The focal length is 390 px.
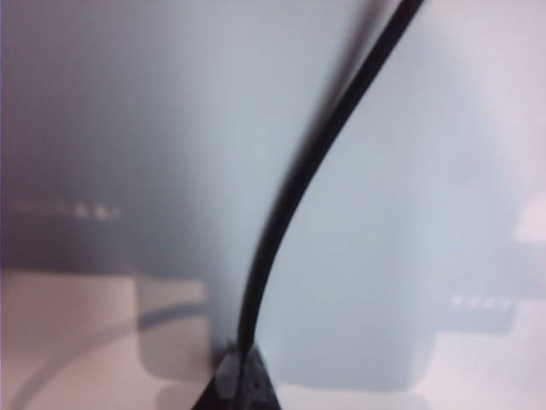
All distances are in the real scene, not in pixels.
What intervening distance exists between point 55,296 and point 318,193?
0.229 ft

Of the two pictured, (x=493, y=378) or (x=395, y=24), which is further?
(x=493, y=378)

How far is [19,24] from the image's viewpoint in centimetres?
7.8

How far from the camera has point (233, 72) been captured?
0.264 ft

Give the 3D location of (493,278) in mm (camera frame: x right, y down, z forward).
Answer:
(53, 18, 95)

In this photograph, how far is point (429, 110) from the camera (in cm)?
8.2

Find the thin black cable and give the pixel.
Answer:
[299, 188]

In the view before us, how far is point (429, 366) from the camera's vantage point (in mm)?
105

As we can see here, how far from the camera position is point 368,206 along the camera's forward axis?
90 mm

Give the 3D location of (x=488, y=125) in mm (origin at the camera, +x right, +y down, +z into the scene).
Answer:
(45, -17, 83)

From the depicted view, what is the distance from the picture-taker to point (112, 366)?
0.103m

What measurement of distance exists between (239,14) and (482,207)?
2.66 inches

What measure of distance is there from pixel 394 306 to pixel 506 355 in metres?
0.034

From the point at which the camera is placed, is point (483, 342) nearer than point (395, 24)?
No

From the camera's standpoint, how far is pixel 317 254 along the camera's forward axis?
94mm

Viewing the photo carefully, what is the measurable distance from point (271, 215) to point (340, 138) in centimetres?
2.4

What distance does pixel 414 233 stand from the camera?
9.2 cm
